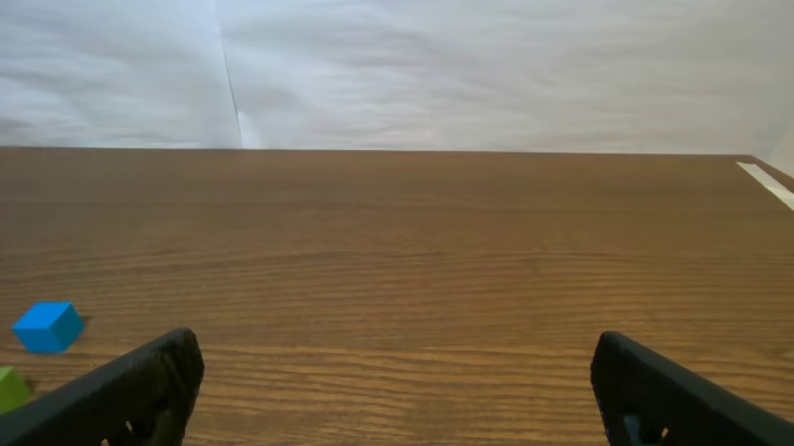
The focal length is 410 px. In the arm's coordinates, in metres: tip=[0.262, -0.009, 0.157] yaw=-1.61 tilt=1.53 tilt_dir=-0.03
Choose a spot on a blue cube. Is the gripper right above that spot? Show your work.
Blue cube: pixel (47, 328)
Where the gripper would land: below the image
Error right in the image ≈ -0.255 m
Error up in the image ≈ 0.138 m
Image right, in the arm's axes = (cos(yaw), sin(yaw)) = (cos(-1.61), sin(-1.61)) = (-0.039, -0.999)
Image up, in the arm's axes = (-sin(yaw), cos(yaw)) = (0.999, -0.039)
Move = error right × image right + error up × image up = -0.255 × (-0.039, -0.999) + 0.138 × (0.999, -0.039) = (0.148, 0.249) m
Target = tip + move = (0.262, -0.009) + (0.148, 0.249) = (0.410, 0.240) m
Distance to move = √(0.148² + 0.249²) = 0.290 m
Lined up (within 0.02 m)? 0.290 ≥ 0.02, so no
